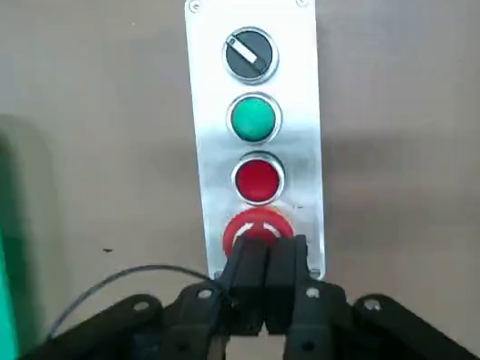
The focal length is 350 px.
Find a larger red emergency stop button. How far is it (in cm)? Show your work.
Position in the image: (265, 223)
Edges: (223, 237), (284, 218)
Apparent size = √((284 − 223)² + (237 − 218)²) = 64 px
Real size ≈ 3.4 cm
Depth = focal length × real size / apparent size = 350 × 3.4 / 64 = 18.6 cm
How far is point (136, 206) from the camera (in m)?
0.28
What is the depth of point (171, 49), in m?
0.26
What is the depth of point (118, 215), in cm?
28.0
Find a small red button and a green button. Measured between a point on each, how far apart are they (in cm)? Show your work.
Small red button: at (257, 180), depth ≈ 19.1 cm
Green button: at (252, 114), depth ≈ 18.7 cm
Offset across the image ≈ 3.5 cm
Depth offset = 19.1 − 18.7 = 0.4 cm
Distance = √(offset across the image² + depth offset²) = √(3.5² + 0.4²) = 3.5 cm
